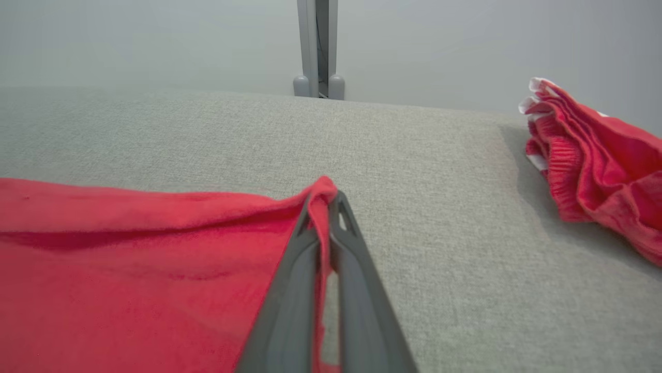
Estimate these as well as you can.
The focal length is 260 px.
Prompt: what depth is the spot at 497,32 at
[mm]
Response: It's about 494 millimeters away.

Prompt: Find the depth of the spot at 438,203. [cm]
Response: Estimated at 18.4 centimeters.

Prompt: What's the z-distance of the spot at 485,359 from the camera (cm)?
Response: Maybe 11.9 centimeters.

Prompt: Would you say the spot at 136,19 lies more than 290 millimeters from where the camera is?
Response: Yes.

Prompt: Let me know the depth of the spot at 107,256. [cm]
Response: Roughly 14.4 centimeters from the viewpoint.

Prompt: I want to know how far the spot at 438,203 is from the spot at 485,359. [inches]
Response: That's roughly 3.8 inches.

